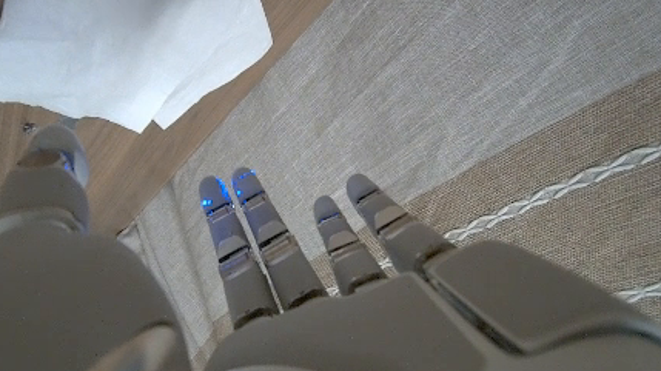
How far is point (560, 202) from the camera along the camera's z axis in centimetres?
36.1

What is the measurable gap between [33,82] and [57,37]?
37 millimetres

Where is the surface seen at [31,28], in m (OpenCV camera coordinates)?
(-0.159, -0.078, 0.162)

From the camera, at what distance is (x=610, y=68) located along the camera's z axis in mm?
323

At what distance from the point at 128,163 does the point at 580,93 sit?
0.480 metres

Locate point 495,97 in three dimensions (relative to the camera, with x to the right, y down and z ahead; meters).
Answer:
(0.148, -0.073, 0.361)

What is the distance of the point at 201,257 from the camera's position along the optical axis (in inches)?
25.40

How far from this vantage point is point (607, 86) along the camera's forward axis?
1.070ft

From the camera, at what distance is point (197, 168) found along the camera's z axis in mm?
584

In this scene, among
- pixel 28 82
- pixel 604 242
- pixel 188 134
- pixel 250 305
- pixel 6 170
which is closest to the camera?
pixel 250 305

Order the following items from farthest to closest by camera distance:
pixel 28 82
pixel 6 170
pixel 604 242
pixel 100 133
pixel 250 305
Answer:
1. pixel 604 242
2. pixel 100 133
3. pixel 6 170
4. pixel 28 82
5. pixel 250 305

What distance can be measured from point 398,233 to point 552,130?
0.958 ft

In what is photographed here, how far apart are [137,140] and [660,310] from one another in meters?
0.532

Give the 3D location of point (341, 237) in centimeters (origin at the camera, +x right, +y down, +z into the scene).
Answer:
(0.3, 1.8, 12.6)

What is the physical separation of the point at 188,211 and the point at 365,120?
39.1cm

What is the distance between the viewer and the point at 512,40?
0.344m

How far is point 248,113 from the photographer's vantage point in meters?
0.500

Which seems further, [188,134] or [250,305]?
[188,134]

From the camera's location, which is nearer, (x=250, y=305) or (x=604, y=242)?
(x=250, y=305)

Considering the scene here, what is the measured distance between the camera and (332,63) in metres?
0.425

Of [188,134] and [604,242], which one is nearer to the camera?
[604,242]

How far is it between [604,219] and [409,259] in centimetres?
32.2

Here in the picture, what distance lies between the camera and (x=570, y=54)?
1.083 feet
